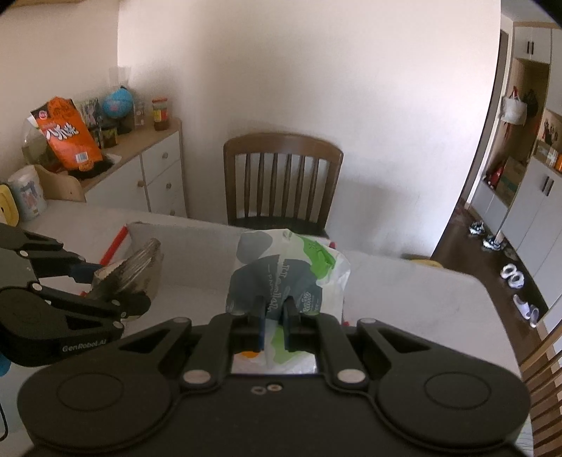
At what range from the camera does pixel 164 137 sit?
2.666 ft

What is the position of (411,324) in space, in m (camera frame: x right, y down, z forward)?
(0.190, 0.110, 0.327)

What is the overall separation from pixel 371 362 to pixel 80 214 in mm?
610

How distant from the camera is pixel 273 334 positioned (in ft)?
0.392

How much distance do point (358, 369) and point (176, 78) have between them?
1.041 metres

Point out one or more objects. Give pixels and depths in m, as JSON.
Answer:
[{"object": "orange bag", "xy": [67, 137], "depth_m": 0.416}, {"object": "box", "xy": [183, 246], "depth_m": 0.308}, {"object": "white plastic packet", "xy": [292, 274], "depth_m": 0.124}, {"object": "white sideboard", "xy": [141, 172], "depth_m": 0.723}]

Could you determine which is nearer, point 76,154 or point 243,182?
point 76,154

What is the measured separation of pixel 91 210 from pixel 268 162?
665 millimetres

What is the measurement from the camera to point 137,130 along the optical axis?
0.862 m

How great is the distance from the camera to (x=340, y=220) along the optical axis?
1.060m

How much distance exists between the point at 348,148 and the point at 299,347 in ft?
2.955

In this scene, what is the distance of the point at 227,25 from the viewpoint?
631mm

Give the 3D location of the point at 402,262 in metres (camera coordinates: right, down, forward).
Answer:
(0.220, 0.027, 0.427)

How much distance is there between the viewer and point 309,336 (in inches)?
3.71

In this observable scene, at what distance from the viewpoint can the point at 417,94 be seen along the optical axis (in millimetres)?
686

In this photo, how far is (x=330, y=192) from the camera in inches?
35.83

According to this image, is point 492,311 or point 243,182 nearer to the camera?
point 492,311

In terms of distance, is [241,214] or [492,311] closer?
[492,311]
